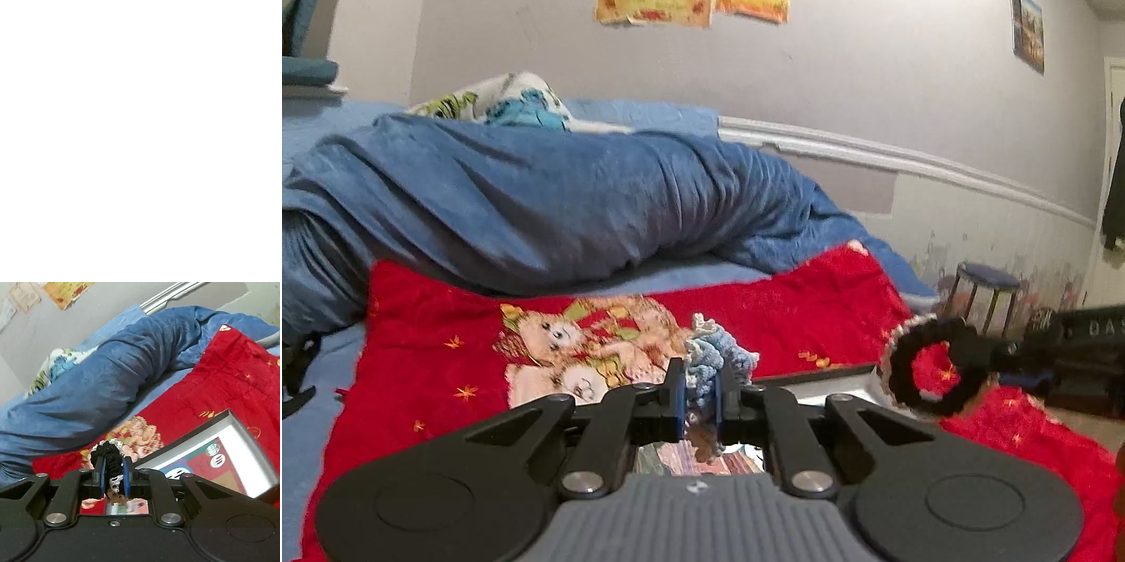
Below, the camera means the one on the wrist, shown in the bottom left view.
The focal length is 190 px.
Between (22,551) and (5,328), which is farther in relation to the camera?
(5,328)

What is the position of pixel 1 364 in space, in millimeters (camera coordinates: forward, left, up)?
(1250, 1117, 471)

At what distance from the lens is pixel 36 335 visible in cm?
118.8

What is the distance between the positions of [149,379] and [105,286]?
0.729m

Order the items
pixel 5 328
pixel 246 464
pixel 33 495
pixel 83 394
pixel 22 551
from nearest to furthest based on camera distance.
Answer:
pixel 22 551, pixel 33 495, pixel 246 464, pixel 83 394, pixel 5 328

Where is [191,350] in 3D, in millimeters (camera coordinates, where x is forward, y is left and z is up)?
(779, -227, 301)

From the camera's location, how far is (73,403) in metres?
0.721

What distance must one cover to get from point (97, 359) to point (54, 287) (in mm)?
833

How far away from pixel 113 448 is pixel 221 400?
421 millimetres

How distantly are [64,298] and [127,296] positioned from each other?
43.7 cm

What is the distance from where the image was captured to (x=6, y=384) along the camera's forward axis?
1243 mm

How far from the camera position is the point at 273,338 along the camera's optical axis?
0.510m

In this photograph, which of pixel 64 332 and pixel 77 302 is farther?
pixel 64 332

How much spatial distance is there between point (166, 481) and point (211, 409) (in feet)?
1.436

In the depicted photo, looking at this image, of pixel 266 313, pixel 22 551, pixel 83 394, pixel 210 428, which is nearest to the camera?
pixel 22 551

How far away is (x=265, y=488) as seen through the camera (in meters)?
0.245

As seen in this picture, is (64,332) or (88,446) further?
(64,332)

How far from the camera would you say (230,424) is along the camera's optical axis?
15.54 inches

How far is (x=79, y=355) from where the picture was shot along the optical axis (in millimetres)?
1032

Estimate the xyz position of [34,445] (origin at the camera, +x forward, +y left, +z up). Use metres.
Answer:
(0.706, 0.422, -0.100)

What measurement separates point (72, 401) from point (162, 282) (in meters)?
0.924

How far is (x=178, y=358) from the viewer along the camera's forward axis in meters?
0.821

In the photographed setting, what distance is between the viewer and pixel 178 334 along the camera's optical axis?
781 millimetres
